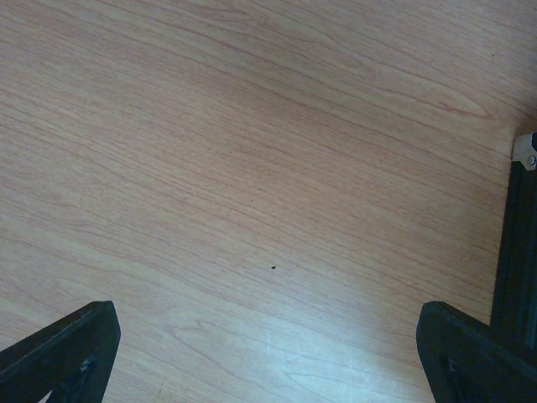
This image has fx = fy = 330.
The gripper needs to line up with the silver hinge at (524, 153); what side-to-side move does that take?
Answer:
right: 0.150 m
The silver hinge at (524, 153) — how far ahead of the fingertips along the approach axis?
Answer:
0.113 m
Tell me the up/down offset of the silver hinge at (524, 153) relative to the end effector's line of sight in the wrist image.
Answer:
up: 0.018 m
